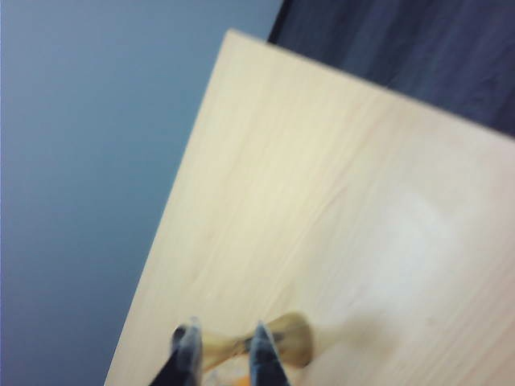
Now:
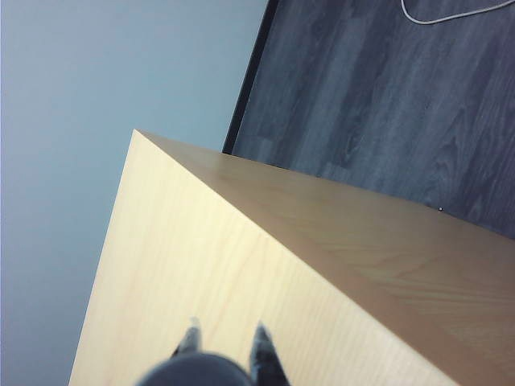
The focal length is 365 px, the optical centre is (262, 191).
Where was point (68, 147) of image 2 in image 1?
[110, 59]
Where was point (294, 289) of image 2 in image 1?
[429, 131]
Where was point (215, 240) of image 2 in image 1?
[341, 111]
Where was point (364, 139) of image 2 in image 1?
[404, 70]
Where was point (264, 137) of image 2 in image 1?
hidden
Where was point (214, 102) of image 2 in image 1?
[250, 24]
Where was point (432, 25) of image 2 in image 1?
out of view
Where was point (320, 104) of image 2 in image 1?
[361, 33]
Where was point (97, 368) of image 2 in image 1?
[194, 231]
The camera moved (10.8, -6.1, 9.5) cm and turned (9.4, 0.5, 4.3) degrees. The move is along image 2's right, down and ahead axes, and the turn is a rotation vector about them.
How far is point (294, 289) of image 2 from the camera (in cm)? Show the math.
Match in image 1: (429, 131)
Lens distortion: small
Without the rotation = (429, 131) rotated by (-9.4, -0.5, -4.3) degrees = (420, 180)
Disparity in x = 420 - 294 = 126 px
Pixels from centre = 420 - 262 = 158 px
Depth = (focal length * move right - pixels from centre * move ahead) / disparity = (365 * 10.8 - 158 * 9.5) / 126 = (3942 - 1501) / 126 = 2441 / 126 = 19.4 cm
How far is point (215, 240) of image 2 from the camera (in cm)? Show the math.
Match in image 1: (341, 111)
Lens distortion: small
Without the rotation = (341, 111) rotated by (-9.4, -0.5, -4.3) degrees = (332, 167)
Disparity in x = 332 - 215 = 117 px
Pixels from centre = 332 - 262 = 70 px
Depth = (focal length * move right - pixels from centre * move ahead) / disparity = (365 * 10.8 - 70 * 9.5) / 117 = (3942 - 665) / 117 = 3277 / 117 = 28.0 cm
